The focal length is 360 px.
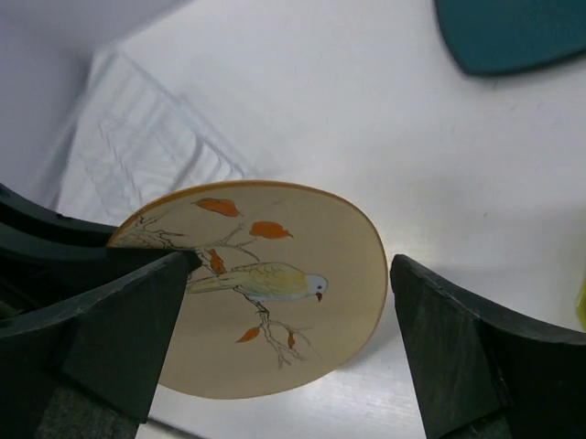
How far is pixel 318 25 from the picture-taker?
0.47 m

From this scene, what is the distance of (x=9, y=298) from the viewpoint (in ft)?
0.55

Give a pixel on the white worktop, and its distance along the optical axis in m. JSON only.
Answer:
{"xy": [366, 138], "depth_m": 0.391}

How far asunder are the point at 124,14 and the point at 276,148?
20.07 inches

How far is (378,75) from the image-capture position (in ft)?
1.32

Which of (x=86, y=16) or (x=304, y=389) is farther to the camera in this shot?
(x=86, y=16)

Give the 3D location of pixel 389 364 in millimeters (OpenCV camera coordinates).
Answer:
(80, 132, 323)

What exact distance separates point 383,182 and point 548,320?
183 millimetres

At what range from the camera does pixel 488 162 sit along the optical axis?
318mm

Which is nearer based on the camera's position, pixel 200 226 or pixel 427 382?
pixel 427 382

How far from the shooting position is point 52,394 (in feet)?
0.23

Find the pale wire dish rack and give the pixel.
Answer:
(138, 138)

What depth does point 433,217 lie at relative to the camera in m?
0.33

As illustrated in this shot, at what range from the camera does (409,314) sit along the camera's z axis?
0.404ft

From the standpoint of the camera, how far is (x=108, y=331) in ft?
0.30

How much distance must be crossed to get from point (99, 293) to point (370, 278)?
18.9 cm

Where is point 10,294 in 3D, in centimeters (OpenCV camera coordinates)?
(-13.6, 3.6, 16.6)

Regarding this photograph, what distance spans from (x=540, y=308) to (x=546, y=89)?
0.610 ft

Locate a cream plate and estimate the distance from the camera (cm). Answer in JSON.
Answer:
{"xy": [275, 320], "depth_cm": 26.8}

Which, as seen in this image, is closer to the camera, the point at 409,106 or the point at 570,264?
the point at 570,264
